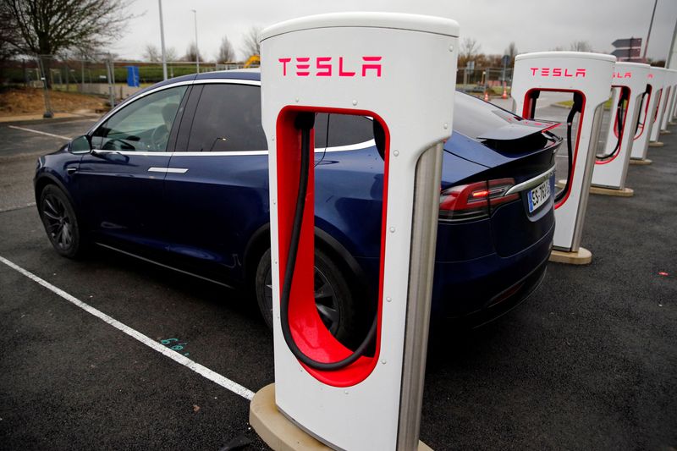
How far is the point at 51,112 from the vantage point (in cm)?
1822

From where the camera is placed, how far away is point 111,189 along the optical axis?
3.83 meters

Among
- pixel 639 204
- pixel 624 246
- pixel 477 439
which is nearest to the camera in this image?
pixel 477 439

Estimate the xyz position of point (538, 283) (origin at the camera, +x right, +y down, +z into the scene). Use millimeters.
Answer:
(1177, 343, 2924)

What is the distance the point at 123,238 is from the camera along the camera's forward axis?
389 cm

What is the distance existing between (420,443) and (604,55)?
3624mm

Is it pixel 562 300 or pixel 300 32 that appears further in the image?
pixel 562 300

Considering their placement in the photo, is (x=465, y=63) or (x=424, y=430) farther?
(x=465, y=63)

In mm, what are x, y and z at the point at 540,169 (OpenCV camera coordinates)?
(1117, -309, 2752)

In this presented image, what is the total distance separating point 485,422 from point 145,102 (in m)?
3.29

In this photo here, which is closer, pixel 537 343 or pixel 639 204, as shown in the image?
pixel 537 343

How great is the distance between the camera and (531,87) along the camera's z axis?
15.4ft

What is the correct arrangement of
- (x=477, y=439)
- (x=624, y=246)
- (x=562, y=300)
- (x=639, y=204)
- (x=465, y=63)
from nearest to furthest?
(x=477, y=439), (x=562, y=300), (x=624, y=246), (x=639, y=204), (x=465, y=63)

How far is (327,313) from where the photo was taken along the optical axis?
2.66m

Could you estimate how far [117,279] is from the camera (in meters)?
4.18

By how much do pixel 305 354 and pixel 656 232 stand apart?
5.31 metres

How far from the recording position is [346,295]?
2.56 meters

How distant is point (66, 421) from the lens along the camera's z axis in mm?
2455

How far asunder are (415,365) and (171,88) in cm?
282

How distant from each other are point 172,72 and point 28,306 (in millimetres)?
31473

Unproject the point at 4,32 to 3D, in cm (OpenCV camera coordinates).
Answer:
(-1297, -750, 1931)

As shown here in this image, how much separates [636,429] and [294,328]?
5.77ft

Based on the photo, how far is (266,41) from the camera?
181 centimetres
